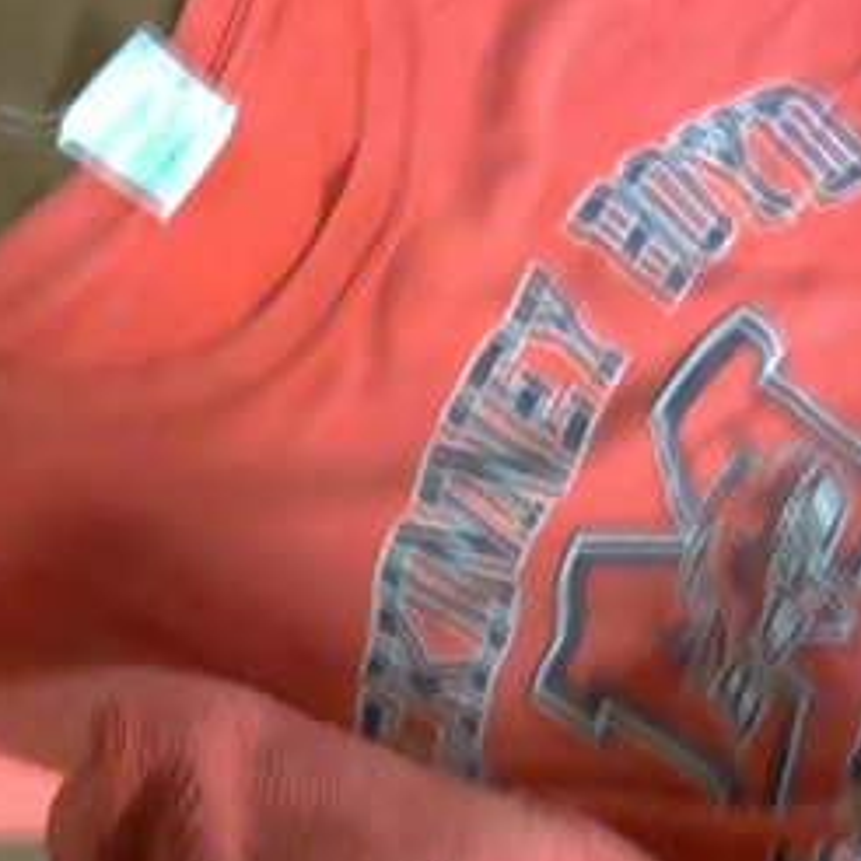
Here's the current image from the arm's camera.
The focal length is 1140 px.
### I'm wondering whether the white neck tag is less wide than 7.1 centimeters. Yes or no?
yes

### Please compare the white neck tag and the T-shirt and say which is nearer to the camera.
the white neck tag

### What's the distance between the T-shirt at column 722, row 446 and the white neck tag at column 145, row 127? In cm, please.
20.5 centimeters

